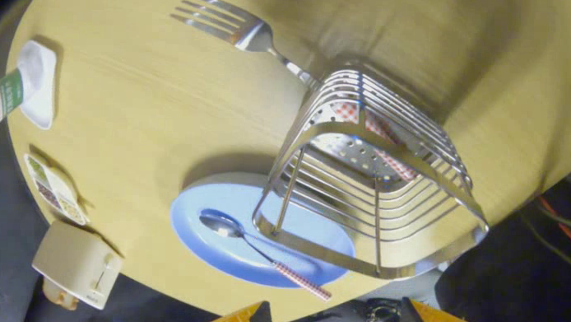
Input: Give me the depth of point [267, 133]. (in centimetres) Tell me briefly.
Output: Looks like 20.5 cm.
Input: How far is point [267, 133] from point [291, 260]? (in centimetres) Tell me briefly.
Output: Just about 17.6 cm.
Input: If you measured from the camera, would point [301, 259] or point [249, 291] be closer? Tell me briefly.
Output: Going with point [301, 259].
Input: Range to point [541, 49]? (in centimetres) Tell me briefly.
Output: That's 10.5 cm.
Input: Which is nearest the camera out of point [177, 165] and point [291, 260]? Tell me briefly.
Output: Pretty sure it's point [177, 165].
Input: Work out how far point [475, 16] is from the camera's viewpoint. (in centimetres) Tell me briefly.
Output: Its depth is about 11.5 cm.
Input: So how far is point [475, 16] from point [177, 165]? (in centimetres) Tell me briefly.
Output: Just about 27.6 cm.
